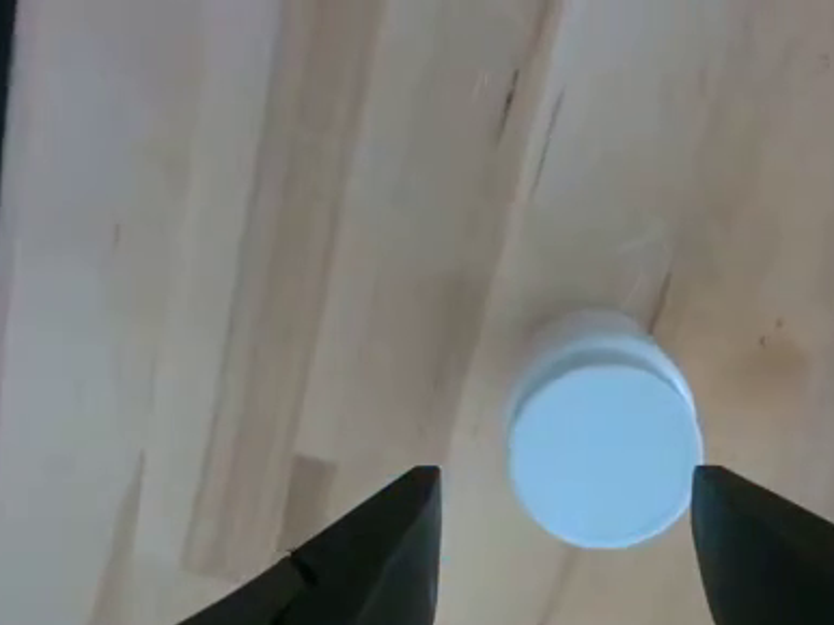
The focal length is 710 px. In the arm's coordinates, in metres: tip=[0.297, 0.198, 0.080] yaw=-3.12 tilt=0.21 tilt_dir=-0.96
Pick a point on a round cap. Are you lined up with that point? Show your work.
Round cap: at (602, 427)
Spot straight below the gripper: (585, 473)
Offset right in the image ≈ 0.003 m
Offset up in the image ≈ 0.008 m
Image right, in the arm's axes = (cos(yaw), sin(yaw)) = (cos(-3.12), sin(-3.12)) = (-1.000, -0.022)
Image up, in the arm's axes = (-sin(yaw), cos(yaw)) = (0.022, -1.000)
Move = offset right × image right + offset up × image up = 0.003 × (-1.000, -0.022) + 0.008 × (0.022, -1.000) = (-0.003, -0.008) m
Target = tip + move = (0.297, 0.198) + (-0.003, -0.008) = (0.294, 0.190) m
Length of the move = √((-0.003)² + (-0.008)²) = 0.009 m
Lined up (within 0.02 m)? 0.009 < 0.02, so yes
